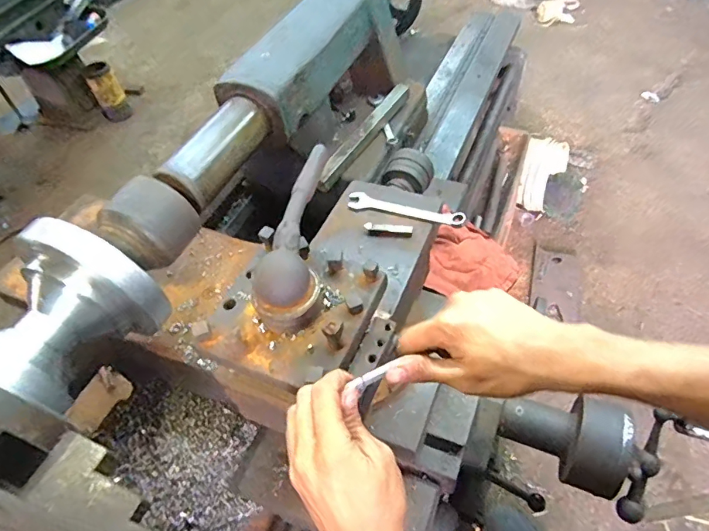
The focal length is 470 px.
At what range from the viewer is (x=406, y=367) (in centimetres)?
34.8

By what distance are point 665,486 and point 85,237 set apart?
147.8cm

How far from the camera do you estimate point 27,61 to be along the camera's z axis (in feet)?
7.356

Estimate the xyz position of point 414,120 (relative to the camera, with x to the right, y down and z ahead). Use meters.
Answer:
(0.122, -0.293, 0.943)

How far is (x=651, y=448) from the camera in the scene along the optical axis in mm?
540

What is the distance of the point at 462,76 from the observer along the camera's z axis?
1.144m

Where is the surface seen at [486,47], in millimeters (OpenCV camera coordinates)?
(329, -544, 1158)

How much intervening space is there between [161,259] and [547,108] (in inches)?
84.47

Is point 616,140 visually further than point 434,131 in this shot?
Yes

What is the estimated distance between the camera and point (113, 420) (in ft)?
2.583

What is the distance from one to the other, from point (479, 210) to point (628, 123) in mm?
1190

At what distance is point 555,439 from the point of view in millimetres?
552

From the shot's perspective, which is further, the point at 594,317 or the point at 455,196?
the point at 594,317

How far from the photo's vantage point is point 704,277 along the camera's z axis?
5.536 feet

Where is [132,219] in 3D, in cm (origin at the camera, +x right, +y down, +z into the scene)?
(-24.4, -5.1, 53.5)

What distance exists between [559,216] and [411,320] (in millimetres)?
1525

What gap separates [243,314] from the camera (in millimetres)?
448

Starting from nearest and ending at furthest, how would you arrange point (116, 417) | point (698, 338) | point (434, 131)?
1. point (116, 417)
2. point (434, 131)
3. point (698, 338)

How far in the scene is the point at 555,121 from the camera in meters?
2.220

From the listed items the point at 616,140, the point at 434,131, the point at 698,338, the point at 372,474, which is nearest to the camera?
the point at 372,474

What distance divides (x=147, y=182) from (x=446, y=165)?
61.8cm

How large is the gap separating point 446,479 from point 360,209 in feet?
1.153
